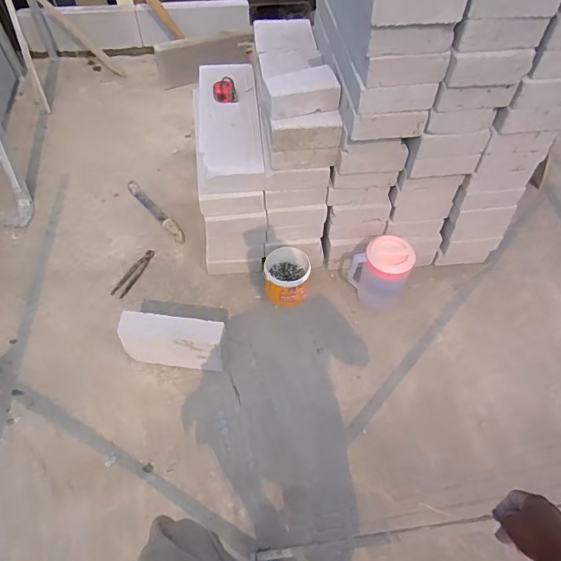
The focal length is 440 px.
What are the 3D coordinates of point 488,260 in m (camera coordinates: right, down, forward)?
(0.826, -0.079, 1.744)

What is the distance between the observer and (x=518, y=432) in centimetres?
137.7

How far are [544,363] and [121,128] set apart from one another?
6.807ft

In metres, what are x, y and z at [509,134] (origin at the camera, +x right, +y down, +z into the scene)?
(0.640, -0.409, 1.229)

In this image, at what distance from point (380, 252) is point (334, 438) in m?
0.593

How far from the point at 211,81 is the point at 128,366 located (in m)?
1.058

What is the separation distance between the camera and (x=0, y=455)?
131.3 cm

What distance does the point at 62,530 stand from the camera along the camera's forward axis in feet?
4.019

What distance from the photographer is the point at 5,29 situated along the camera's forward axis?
7.249 feet

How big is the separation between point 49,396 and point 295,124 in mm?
1125

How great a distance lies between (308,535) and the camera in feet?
3.905

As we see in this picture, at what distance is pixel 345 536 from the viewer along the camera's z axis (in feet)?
3.919

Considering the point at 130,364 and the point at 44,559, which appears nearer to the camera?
the point at 44,559

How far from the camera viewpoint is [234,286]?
1.651 metres

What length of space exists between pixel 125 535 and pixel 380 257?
1.076 metres

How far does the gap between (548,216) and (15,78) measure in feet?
8.925

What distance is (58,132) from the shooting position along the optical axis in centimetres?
210.8

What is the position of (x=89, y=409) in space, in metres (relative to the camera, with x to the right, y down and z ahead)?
(-0.588, 0.397, 1.385)

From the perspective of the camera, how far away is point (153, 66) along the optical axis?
2511mm

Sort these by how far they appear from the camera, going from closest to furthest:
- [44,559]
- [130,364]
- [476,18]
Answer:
[476,18] → [44,559] → [130,364]

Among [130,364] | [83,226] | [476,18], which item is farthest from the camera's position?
[83,226]

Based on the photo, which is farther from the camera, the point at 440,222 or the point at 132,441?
the point at 440,222

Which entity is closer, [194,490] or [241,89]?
[194,490]
